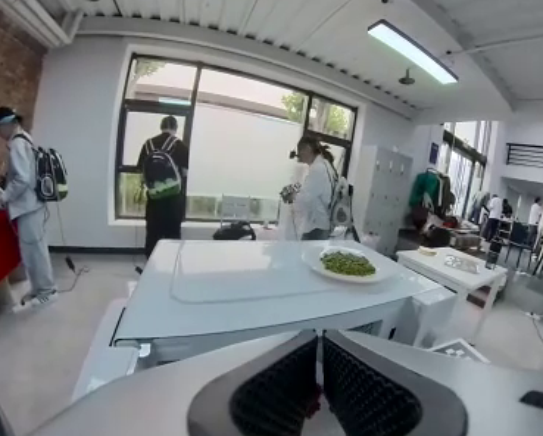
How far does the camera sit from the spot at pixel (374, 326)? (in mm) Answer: That's 275mm.
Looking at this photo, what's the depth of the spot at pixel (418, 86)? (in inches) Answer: That's 105in.
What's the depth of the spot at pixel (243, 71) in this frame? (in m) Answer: The camera is 3.00m from the spot at pixel (243, 71).
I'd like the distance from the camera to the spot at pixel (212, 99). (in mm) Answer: It's roughly 3035mm from the lens.
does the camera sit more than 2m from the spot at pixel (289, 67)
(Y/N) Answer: Y
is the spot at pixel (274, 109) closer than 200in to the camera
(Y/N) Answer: Y
